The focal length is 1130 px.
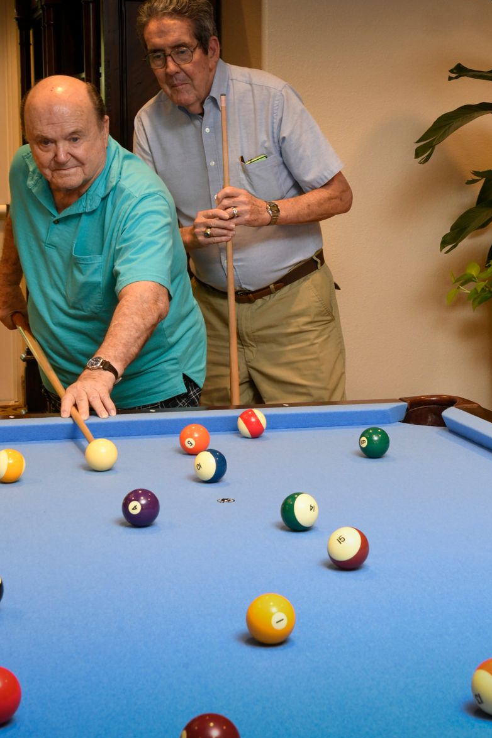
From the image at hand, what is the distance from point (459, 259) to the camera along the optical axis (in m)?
3.64

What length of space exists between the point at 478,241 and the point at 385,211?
1.12ft

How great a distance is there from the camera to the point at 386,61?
11.4 feet

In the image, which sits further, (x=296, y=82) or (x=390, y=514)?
(x=296, y=82)

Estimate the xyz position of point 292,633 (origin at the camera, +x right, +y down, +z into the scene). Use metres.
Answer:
(0.04, 0.25, 1.08)

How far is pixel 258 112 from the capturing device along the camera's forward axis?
290cm

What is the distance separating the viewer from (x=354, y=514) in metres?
1.48

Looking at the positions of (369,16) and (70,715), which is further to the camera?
(369,16)

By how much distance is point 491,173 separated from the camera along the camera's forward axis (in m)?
3.24

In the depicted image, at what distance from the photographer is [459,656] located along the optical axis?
1.01 metres

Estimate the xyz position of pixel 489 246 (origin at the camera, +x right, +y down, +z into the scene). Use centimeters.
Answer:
(80, -40, 368)

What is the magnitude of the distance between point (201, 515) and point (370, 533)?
229 millimetres

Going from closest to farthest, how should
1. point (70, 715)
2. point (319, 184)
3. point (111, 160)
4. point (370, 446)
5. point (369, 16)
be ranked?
1. point (70, 715)
2. point (370, 446)
3. point (111, 160)
4. point (319, 184)
5. point (369, 16)

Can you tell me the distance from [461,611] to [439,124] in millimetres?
2231

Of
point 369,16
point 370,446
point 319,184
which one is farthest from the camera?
point 369,16

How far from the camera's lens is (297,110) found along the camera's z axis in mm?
2889

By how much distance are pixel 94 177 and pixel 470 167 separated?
167 centimetres

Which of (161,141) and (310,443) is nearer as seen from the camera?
(310,443)

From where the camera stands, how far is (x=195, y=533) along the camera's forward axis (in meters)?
1.41

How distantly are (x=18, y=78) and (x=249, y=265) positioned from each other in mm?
3346

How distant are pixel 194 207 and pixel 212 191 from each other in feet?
0.27

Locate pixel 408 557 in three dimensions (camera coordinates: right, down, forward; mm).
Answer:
(186, 216, 1298)

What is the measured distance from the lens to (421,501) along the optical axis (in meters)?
1.54
